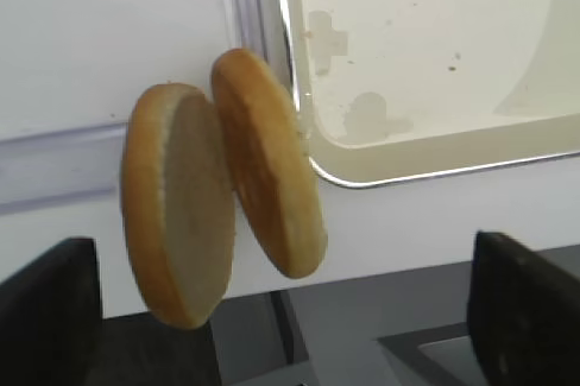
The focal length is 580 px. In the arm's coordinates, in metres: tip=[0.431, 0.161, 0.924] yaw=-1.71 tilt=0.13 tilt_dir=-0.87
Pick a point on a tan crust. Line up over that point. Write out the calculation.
Tan crust: pixel (271, 170)
Where the gripper would land: (264, 173)
Offset right in the picture ≈ 0.003 m
Offset up in the picture ≈ 0.000 m
Picture right, in the arm's axes = (cos(yaw), sin(yaw)) = (cos(-1.71), sin(-1.71)) = (-0.139, -0.990)
Picture up, in the arm's axes = (-sin(yaw), cos(yaw)) = (0.990, -0.139)
Move = offset right × picture right + offset up × picture up = 0.003 × (-0.139, -0.990) + 0.000 × (0.990, -0.139) = (0.000, -0.003) m
Target = tip + move = (0.431, 0.161) + (0.000, -0.003) = (0.431, 0.158) m
Distance to move = √(0.000² + (-0.003)²) = 0.003 m
Lined up before the move (within 0.02 m)? 0.003 < 0.02, so yes
